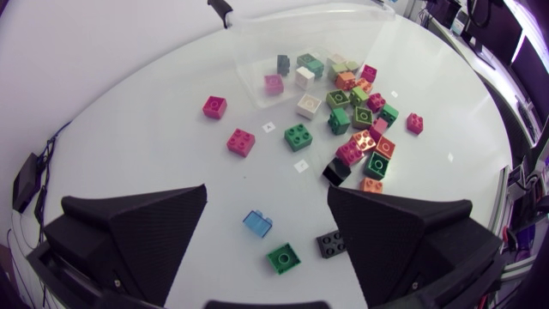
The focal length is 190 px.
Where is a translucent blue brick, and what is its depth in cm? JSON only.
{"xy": [260, 224], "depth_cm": 21.6}
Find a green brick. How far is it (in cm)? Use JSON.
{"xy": [283, 257], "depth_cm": 20.6}
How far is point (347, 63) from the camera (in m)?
0.323
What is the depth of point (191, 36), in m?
0.478
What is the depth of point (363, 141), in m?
0.281
